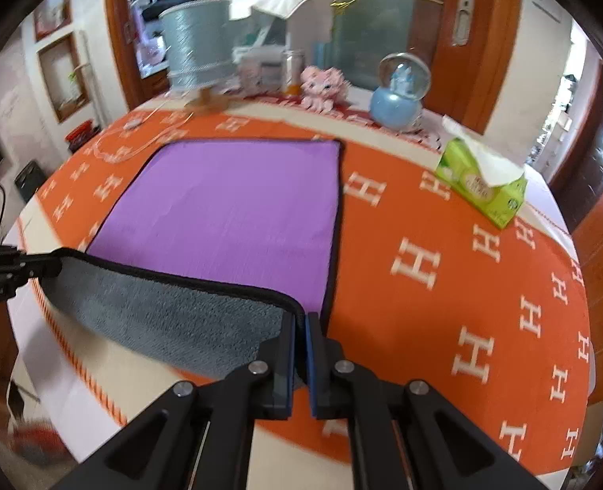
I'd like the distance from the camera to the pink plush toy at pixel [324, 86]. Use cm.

39.5 cm

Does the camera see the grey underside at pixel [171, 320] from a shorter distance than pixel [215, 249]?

Yes

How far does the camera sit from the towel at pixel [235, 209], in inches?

9.7 in

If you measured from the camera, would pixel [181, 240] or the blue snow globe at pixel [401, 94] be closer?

Pixel [181, 240]

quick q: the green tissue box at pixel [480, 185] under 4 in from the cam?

No

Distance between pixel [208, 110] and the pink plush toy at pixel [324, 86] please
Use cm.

23.1 cm

